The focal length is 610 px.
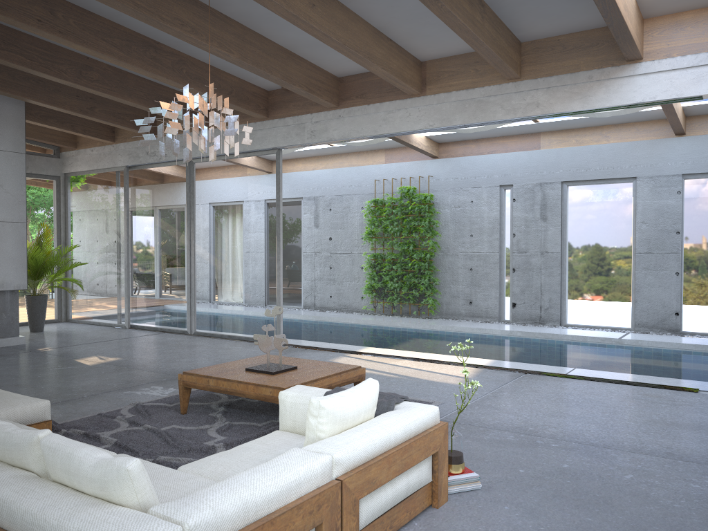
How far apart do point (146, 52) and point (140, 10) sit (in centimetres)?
154

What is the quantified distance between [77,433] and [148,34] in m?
4.39

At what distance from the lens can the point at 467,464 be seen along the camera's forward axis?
148 inches

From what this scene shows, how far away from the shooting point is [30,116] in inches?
360

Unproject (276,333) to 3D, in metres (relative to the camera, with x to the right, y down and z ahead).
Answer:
(-1.08, 0.96, 8.63)

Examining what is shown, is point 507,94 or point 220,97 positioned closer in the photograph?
point 220,97

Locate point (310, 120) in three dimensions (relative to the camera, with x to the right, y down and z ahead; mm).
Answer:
(-566, -1898, 8033)

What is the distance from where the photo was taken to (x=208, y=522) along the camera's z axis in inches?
73.6

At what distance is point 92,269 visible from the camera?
35.7 ft

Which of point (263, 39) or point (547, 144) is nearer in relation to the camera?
point (263, 39)

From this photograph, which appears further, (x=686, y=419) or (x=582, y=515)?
(x=686, y=419)

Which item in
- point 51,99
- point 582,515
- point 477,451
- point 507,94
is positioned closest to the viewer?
point 582,515

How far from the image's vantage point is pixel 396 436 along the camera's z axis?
9.23ft

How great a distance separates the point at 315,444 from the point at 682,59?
516 centimetres

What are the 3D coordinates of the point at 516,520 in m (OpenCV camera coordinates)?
(0.79, 1.25, 3.00)

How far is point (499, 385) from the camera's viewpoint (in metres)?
6.00

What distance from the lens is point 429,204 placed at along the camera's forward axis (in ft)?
38.3

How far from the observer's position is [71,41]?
19.8 ft

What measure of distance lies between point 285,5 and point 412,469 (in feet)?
12.8

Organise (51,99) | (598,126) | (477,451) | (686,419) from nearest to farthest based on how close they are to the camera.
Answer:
(477,451) < (686,419) < (51,99) < (598,126)

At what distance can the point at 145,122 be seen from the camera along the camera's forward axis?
4308mm

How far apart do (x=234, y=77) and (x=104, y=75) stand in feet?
5.22

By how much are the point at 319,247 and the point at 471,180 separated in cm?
373
